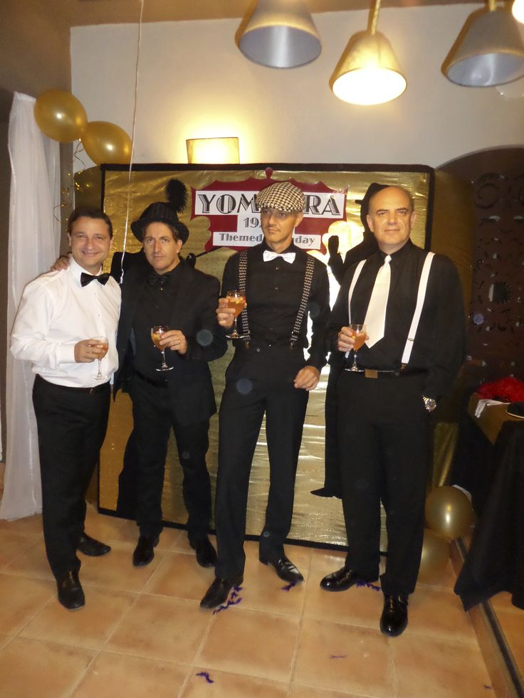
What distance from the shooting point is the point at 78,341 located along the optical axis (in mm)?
2180

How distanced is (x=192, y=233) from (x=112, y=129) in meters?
0.90

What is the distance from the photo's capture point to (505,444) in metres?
2.04

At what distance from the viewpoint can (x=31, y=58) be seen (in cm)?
312

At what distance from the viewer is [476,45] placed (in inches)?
77.4

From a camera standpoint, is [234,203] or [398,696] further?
[234,203]

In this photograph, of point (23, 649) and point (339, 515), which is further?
point (339, 515)

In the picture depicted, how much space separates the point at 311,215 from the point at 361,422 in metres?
1.41

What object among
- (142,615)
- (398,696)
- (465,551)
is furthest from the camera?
(465,551)

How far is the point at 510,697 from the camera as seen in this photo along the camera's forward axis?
5.70 ft

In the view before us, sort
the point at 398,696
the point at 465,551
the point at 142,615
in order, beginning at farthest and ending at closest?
the point at 465,551 → the point at 142,615 → the point at 398,696

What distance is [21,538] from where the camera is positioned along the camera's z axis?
115 inches

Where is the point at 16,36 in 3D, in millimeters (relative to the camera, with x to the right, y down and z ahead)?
(-1615, -2057, 3004)

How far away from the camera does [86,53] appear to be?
3.47 metres

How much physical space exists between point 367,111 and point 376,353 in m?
2.00

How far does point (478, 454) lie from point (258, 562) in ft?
5.12

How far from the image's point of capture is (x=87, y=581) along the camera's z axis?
2486 millimetres

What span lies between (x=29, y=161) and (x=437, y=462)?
330cm

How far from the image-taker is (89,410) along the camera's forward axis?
2260 millimetres

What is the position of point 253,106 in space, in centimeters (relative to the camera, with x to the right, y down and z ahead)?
(-7, -178, 334)

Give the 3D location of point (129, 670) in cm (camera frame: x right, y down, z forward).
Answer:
(-56, 135, 192)

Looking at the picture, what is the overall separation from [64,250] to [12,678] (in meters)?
2.76

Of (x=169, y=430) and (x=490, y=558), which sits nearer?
(x=490, y=558)
